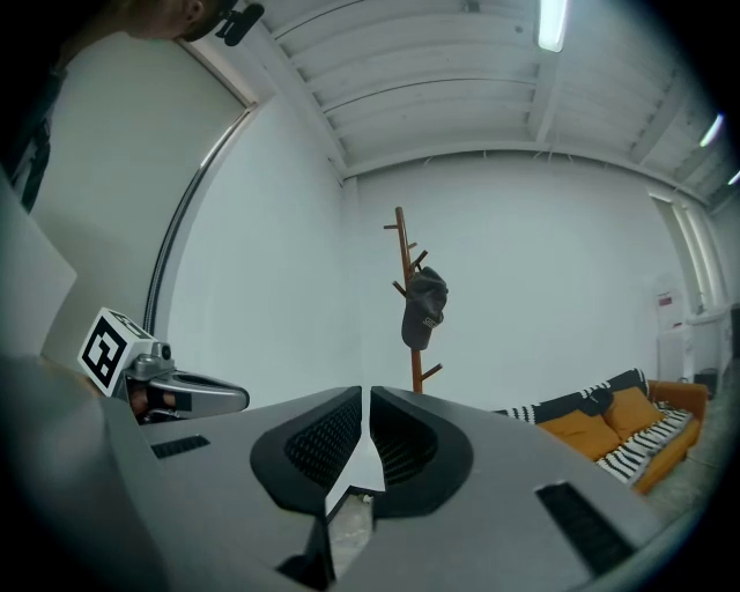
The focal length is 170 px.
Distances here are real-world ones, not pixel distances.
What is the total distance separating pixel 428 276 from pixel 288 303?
60.4cm

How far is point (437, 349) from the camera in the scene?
1.011m

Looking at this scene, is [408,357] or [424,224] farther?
[424,224]

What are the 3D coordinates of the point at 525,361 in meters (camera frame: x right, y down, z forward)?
(0.937, 0.383, 0.809)

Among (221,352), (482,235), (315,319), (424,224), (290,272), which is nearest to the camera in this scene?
(221,352)

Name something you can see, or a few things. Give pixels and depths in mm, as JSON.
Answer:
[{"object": "cap", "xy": [424, 309], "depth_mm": 506}]

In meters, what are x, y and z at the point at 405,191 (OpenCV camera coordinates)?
(0.302, -0.898, 1.326)

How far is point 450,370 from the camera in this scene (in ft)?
3.141

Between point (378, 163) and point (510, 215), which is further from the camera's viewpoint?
point (378, 163)

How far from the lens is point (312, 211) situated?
0.995 m

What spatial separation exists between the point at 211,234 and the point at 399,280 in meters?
1.045

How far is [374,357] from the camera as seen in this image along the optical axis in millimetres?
1124

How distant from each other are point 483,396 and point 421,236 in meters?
1.132

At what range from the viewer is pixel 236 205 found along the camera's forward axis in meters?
0.520

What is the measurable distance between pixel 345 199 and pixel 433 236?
828mm

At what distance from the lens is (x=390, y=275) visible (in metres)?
1.210

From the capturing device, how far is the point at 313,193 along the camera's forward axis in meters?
1.021

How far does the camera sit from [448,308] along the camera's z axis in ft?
3.427
